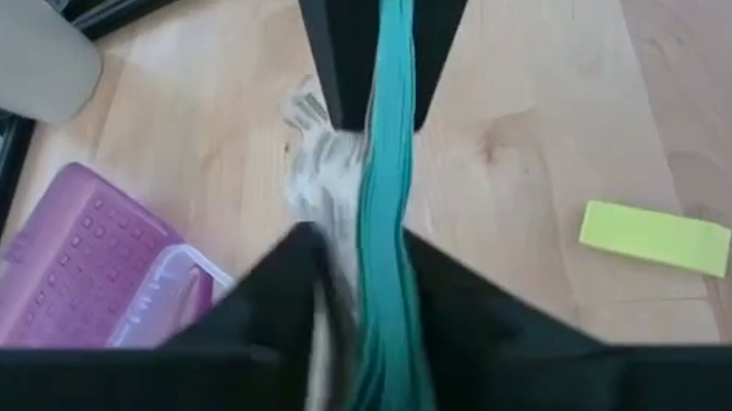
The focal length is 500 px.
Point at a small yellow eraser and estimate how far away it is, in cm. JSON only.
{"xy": [639, 233], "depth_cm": 20.7}
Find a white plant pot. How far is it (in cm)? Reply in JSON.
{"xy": [2, 53], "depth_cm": 42.7}
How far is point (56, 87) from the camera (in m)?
0.479
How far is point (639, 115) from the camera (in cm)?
22.7
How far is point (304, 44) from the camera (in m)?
0.365
